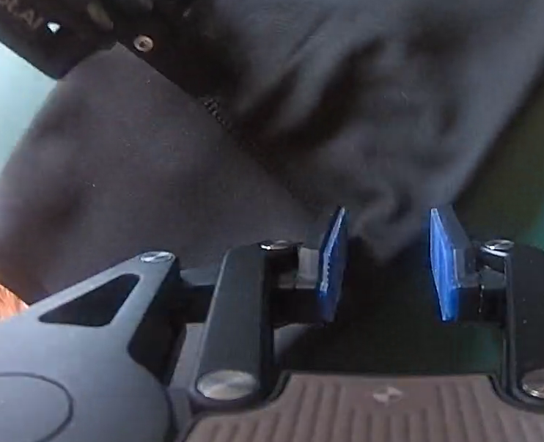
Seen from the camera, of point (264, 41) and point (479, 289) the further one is point (264, 41).
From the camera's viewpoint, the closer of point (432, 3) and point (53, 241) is point (432, 3).
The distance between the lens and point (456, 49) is 154 millimeters.
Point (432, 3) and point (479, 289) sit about 101 millimeters from each other.
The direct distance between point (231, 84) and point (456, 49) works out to 76 millimeters.
